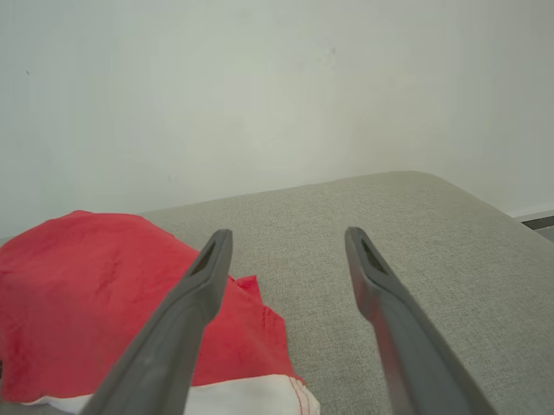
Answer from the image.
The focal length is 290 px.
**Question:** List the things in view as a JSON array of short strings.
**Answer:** ["red and white cloth", "grey surface", "white wall", "two gripper fingers"]

**Question:** Of pixel (178, 323) and pixel (102, 114), which one is farther from the camera?
**Answer:** pixel (102, 114)

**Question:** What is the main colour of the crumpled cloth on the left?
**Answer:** Red

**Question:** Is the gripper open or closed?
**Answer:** The gripper is open.

**Question:** please estimate depth for pixel (174, 183)
Report lengths in cm. Number only.
**Answer:** 64.3

**Question:** Compute the depth of the white wall at (298, 87) in camera coordinates. Report lengths in cm. Number only.
**Answer:** 57.8

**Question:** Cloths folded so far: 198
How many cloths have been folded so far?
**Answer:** So far, 198 cloths have been folded.

**Question:** What's the distance between pixel (57, 363) and the white wall at (298, 87)? Report lengths in cm. Number only.
**Answer:** 55.5

